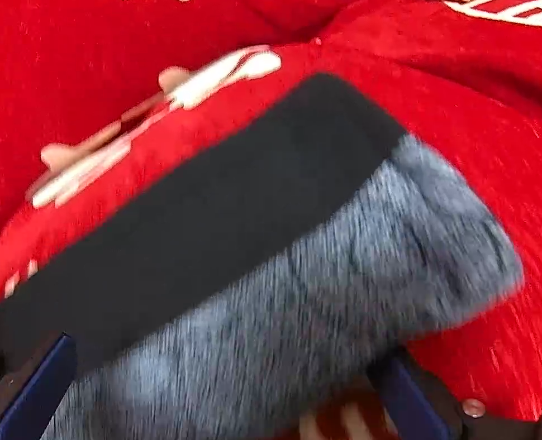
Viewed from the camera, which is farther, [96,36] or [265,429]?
[96,36]

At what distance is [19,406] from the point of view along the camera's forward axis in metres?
0.06

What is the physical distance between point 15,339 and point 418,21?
1.417 ft

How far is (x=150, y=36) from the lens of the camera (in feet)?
1.20

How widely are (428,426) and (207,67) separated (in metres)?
0.44

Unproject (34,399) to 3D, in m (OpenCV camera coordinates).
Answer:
(-0.065, 0.051, 0.071)

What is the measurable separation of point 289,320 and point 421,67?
0.23 m

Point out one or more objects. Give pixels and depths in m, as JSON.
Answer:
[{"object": "red cover", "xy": [508, 136], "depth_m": 0.145}]

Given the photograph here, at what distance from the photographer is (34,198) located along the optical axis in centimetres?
40.3

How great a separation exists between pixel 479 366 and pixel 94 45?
0.47 meters

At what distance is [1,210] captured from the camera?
399mm

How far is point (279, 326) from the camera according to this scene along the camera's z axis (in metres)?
0.11

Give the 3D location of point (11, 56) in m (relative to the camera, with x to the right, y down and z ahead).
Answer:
(-0.326, -0.223, 0.316)

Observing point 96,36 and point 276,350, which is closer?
point 276,350

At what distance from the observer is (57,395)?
0.09 meters

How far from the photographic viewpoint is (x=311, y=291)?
11.6cm

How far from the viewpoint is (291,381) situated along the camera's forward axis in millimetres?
105
